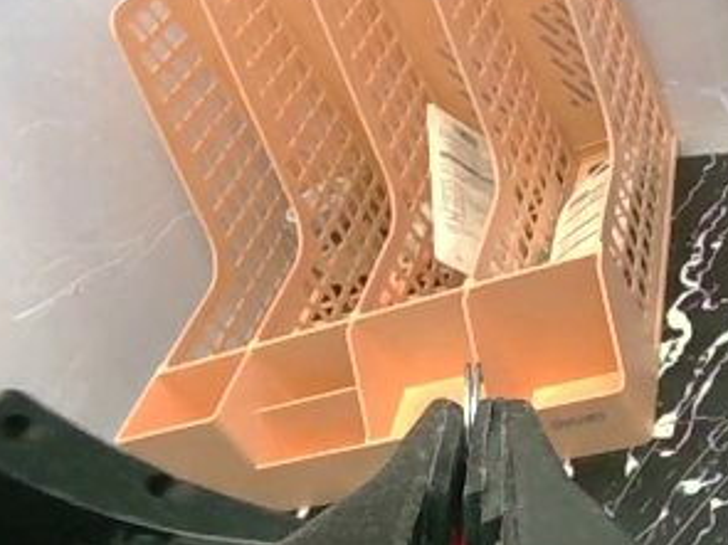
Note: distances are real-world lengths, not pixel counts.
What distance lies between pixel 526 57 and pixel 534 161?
84mm

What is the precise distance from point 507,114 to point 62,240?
34.7 centimetres

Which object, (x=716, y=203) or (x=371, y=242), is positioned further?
(x=371, y=242)

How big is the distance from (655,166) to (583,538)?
0.606 m

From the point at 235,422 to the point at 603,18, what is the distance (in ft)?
1.146

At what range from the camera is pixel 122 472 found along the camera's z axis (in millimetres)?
217

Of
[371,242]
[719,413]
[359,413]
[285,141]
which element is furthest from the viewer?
[371,242]

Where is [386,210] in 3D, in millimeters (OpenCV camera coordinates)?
(20, -50, 801)

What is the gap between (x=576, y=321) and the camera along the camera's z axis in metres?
0.531

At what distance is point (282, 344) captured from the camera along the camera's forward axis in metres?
0.619

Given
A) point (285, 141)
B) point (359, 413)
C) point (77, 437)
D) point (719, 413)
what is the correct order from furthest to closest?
point (285, 141) → point (359, 413) → point (719, 413) → point (77, 437)

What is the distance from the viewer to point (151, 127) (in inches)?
32.03

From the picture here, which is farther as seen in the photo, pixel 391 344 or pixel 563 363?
pixel 391 344

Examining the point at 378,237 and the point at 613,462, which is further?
the point at 378,237

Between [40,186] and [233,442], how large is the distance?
0.279 metres

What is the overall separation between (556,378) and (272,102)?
0.995ft

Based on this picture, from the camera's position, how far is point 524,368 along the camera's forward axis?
0.554 metres

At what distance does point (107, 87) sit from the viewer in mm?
793

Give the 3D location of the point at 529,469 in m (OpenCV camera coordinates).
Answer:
(0.019, 0.022, 0.108)

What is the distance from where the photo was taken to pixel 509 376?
0.553m

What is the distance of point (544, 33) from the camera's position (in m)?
0.706

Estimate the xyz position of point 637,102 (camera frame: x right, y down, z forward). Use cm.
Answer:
(18.9, -11.8, 65.5)

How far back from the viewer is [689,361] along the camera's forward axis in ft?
1.758
